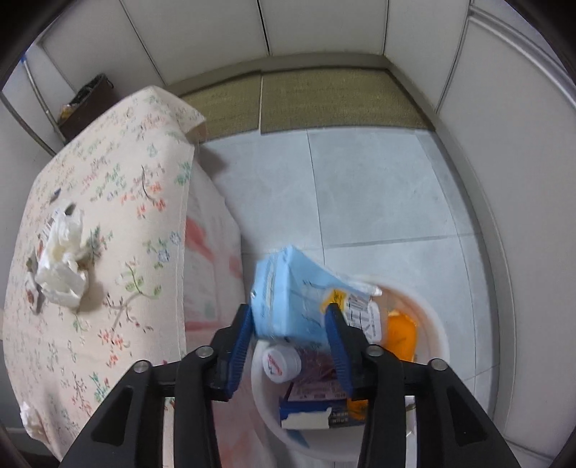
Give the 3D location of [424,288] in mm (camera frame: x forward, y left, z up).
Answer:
(343, -242, -64)

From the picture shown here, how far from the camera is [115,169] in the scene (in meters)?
0.173

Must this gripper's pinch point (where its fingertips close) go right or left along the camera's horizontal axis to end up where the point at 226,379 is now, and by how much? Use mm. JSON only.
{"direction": "left", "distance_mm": 22}

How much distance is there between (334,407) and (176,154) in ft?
0.887

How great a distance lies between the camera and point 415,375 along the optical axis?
0.212 feet

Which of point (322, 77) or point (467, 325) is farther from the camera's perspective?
point (322, 77)

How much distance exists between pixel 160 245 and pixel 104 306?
6.9cm

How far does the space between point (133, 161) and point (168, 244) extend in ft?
0.366

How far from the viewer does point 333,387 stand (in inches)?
6.79

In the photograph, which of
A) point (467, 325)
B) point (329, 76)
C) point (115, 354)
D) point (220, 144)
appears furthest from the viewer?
point (329, 76)

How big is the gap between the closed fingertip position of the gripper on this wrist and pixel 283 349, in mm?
51

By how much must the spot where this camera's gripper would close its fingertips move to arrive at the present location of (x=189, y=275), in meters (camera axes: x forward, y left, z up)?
(0.055, 0.091, 0.016)

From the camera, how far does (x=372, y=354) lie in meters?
0.072

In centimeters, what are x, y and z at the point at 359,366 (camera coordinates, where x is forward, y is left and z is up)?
(7.0, -2.5, -4.1)

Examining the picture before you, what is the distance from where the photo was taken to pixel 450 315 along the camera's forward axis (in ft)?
1.049

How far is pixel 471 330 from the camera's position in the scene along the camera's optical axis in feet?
0.989

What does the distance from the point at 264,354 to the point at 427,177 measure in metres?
0.483

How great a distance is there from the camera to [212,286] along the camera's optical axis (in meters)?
0.232

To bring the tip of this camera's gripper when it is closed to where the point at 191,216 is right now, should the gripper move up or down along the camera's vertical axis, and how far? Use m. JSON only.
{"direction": "up", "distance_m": 0.072}

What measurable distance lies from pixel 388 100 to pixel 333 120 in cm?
21.9

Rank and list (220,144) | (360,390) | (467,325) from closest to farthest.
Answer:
(360,390)
(467,325)
(220,144)

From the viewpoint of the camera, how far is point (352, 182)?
0.425m

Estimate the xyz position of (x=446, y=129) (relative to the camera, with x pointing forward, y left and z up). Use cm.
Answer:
(35.7, -36.5, 28.7)

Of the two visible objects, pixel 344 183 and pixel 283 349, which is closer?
pixel 283 349

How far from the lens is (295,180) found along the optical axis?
0.440 meters

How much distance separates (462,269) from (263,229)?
40.4cm

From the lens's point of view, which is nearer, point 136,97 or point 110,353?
point 110,353
